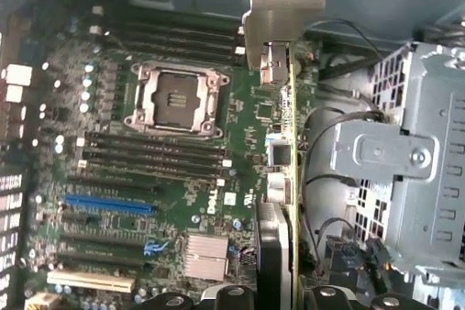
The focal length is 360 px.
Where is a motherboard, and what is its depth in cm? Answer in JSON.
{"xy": [159, 140], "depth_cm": 37.5}
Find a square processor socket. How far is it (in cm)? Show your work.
Location: (177, 96)
Opposite edges: (136, 96), (216, 106)
Span in pixels = sqrt((216 - 136)^2 + (106 - 96)^2) = 81 px
Actual span ≈ 8.4 cm
Depth = focal length * actual span / span in pixels = 360 * 8.4 / 81 = 37.3 cm
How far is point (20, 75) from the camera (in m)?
0.344
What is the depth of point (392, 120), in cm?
32.7
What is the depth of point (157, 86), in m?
0.374
